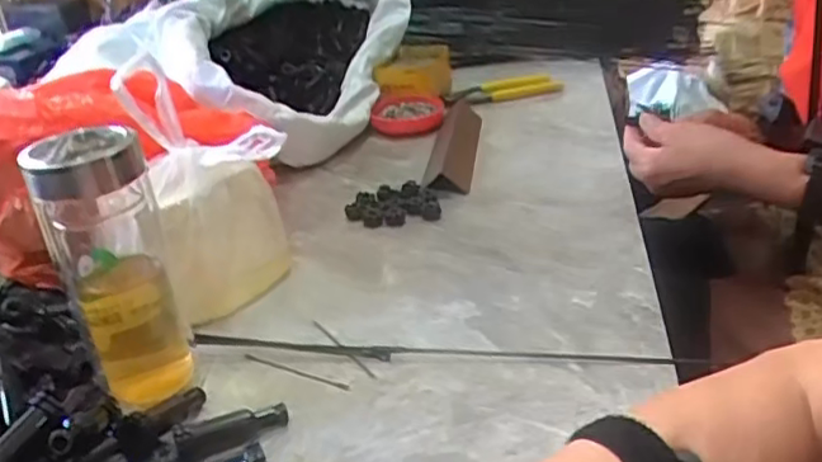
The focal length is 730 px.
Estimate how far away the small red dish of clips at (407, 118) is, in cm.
93.4
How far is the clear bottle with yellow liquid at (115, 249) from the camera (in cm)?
45.3
